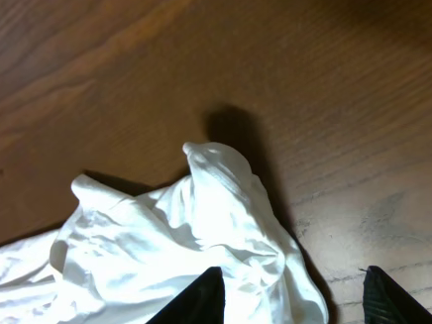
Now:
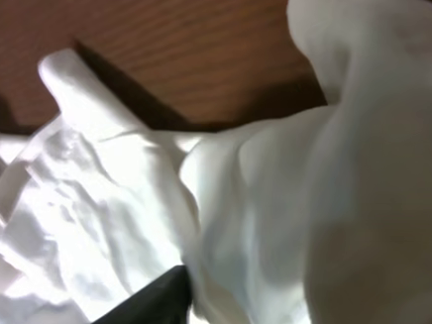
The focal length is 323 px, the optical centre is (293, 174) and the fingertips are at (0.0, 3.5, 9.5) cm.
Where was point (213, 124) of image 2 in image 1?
[162, 184]
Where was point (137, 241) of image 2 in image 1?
[139, 242]
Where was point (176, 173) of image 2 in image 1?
[152, 207]
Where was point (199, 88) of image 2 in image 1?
[152, 172]
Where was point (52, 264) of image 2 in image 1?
[91, 286]
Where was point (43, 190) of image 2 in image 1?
[80, 246]
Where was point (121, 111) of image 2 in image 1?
[117, 192]
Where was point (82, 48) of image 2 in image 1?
[88, 172]
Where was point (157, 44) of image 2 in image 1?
[128, 160]
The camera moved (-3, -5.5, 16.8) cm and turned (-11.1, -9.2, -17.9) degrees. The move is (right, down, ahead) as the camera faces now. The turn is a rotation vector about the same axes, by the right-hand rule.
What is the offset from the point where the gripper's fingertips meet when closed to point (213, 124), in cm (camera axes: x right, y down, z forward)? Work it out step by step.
Same point in image 1: (162, 184)
Lens distortion: small
Without the rotation = (162, 184) rotated by (11.1, 9.2, 17.9) degrees = (229, 91)
Parallax in y = 91 - 124 = -33 px
Pixels from centre = 91 - 174 = -83 px
Depth = (focal length · move down - pixels from centre · move ahead) / parallax = (323 · (-5.5) - (-83) · 16.8) / (-33) = (-1776.5 - (-1394.4)) / (-33) = -382.1 / (-33) = 11.6 cm
Right of the camera = (x - centre x) · depth / focal length = (213 - 293) · 11.6 / 323 = -2.9 cm
Down from the camera = (y - centre y) · depth / focal length = (124 - 174) · 11.6 / 323 = -1.8 cm
From the fingertips = (right, down, depth) - fingertips = (-2.9, -1.8, 11.6) - (0.0, 3.5, 9.5) = (-2.9, -5.3, 2.1) cm
Between the fingers? no
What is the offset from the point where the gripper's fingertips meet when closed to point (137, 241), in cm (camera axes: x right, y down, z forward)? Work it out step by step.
Same point in image 1: (139, 242)
Lens distortion: small
Without the rotation = (139, 242) rotated by (11.1, 9.2, 17.9) degrees = (196, 138)
Parallax in y = 138 - 241 = -103 px
Pixels from centre = 138 - 174 = -36 px
Depth = (focal length · move down - pixels from centre · move ahead) / parallax = (323 · (-5.5) - (-36) · 16.8) / (-103) = (-1776.5 - (-604.8)) / (-103) = -1171.7 / (-103) = 11.4 cm
Right of the camera = (x - centre x) · depth / focal length = (137 - 293) · 11.4 / 323 = -5.5 cm
Down from the camera = (y - centre y) · depth / focal length = (241 - 174) · 11.4 / 323 = 2.4 cm
From the fingertips = (right, down, depth) - fingertips = (-5.5, 2.4, 11.4) - (0.0, 3.5, 9.5) = (-5.5, -1.1, 1.9) cm
Between the fingers? no
